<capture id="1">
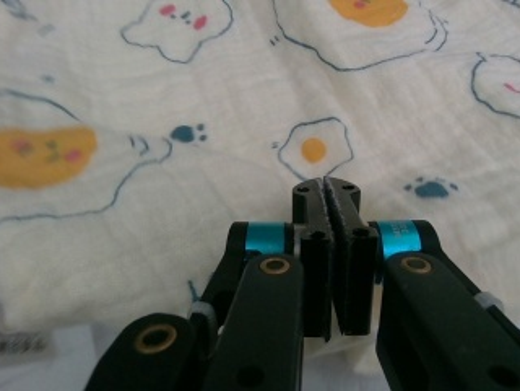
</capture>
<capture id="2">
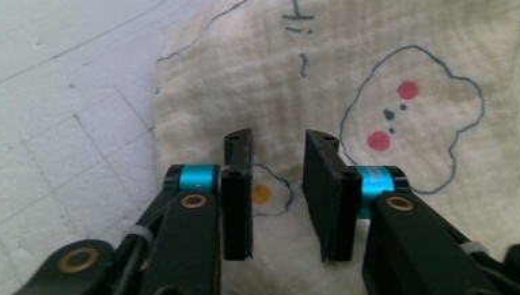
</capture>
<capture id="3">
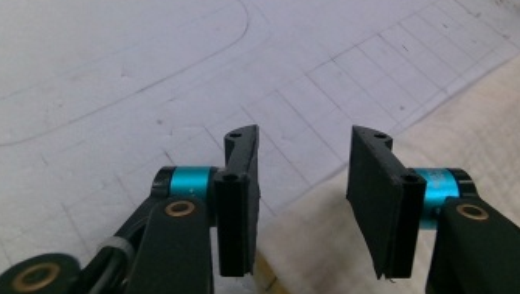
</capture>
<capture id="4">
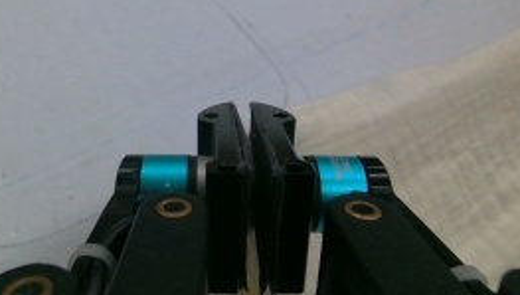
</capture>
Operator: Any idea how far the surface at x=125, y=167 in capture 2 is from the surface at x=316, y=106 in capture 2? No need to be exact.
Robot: 3 inches
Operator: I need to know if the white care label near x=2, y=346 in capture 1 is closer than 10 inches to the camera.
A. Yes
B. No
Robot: A. Yes
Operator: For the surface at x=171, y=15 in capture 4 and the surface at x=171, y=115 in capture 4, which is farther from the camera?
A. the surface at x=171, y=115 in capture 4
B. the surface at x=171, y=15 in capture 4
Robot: B. the surface at x=171, y=15 in capture 4
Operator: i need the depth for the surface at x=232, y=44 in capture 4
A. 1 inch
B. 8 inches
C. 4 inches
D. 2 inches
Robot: B. 8 inches
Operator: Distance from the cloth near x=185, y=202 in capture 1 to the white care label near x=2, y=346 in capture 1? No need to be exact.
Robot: 3 inches
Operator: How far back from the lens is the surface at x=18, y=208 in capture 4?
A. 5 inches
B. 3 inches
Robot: A. 5 inches
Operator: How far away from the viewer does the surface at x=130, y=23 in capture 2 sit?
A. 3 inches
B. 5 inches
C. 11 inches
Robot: B. 5 inches
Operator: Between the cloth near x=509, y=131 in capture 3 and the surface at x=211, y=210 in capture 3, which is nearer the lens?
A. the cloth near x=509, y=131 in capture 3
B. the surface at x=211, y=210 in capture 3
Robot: B. the surface at x=211, y=210 in capture 3
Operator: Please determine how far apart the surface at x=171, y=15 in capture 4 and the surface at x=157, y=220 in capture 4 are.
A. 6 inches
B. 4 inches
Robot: A. 6 inches
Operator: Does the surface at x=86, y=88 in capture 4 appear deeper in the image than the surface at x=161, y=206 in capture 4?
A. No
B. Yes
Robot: B. Yes
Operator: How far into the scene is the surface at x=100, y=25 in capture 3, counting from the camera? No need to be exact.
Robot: 6 inches
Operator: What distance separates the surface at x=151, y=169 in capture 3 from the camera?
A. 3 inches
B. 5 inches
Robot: B. 5 inches
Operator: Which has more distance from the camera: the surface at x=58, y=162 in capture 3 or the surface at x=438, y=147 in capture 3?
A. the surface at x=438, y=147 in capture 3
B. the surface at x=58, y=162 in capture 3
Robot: A. the surface at x=438, y=147 in capture 3
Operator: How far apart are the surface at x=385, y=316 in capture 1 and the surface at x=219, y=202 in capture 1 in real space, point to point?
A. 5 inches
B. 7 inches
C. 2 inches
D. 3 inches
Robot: D. 3 inches
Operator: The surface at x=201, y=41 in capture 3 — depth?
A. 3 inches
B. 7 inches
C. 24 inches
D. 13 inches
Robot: B. 7 inches
